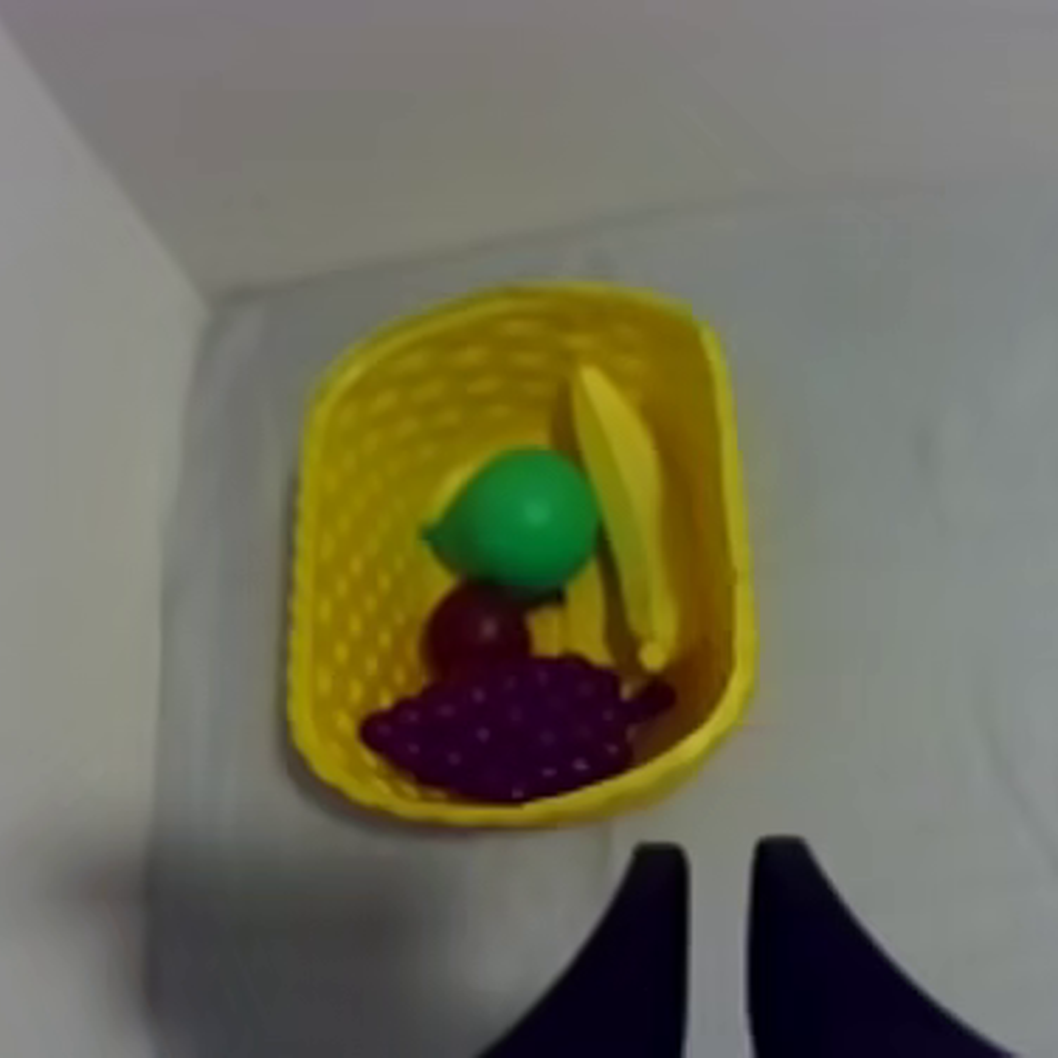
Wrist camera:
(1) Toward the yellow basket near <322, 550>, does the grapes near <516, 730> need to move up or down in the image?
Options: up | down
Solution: up
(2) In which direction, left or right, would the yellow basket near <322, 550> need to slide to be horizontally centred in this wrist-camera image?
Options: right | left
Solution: right
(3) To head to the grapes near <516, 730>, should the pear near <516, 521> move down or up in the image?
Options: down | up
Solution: down
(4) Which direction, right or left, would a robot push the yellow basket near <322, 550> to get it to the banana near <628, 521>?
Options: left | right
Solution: right
